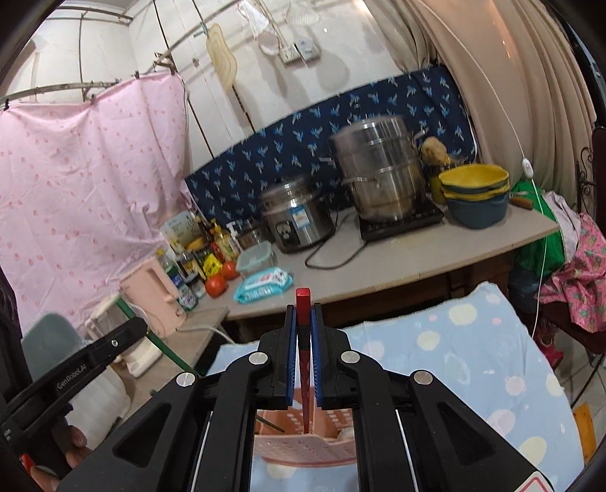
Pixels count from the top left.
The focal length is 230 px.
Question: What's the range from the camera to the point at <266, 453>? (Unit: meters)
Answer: Somewhere near 0.231 m.

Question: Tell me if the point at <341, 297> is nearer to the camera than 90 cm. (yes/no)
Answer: yes

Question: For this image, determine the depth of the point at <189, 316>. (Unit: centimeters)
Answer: It's roughly 72.4 cm from the lens.

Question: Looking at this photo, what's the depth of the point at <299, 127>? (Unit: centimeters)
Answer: 92.5 cm, roughly.

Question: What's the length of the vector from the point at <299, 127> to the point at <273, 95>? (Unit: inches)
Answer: Around 10.6 in.

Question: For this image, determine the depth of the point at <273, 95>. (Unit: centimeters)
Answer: Maybe 96.7 cm.

